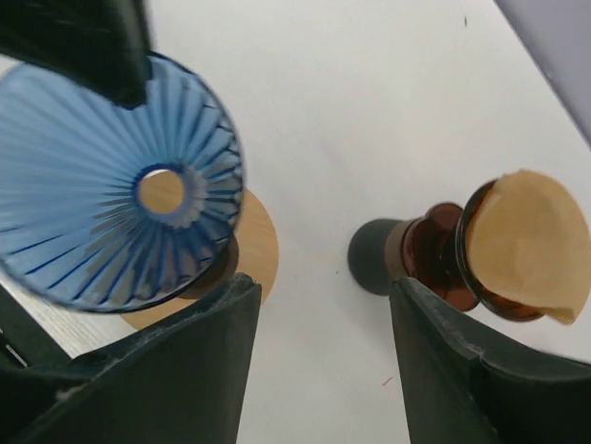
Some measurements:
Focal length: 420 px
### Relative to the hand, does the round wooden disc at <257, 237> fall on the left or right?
left

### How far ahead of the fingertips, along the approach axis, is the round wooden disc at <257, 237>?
0.107 metres

